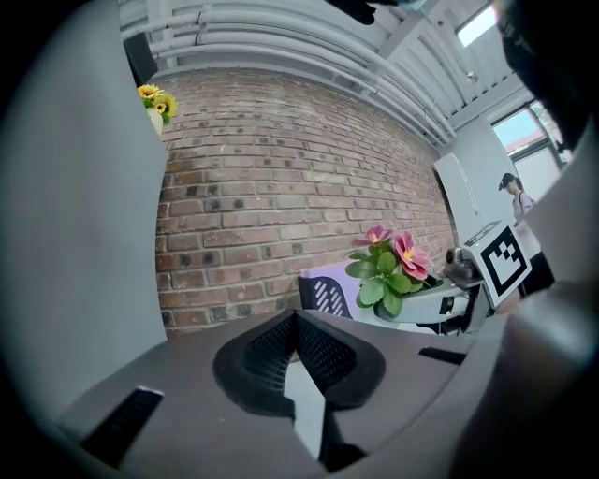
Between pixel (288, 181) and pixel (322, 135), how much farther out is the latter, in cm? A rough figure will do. 13 centimeters
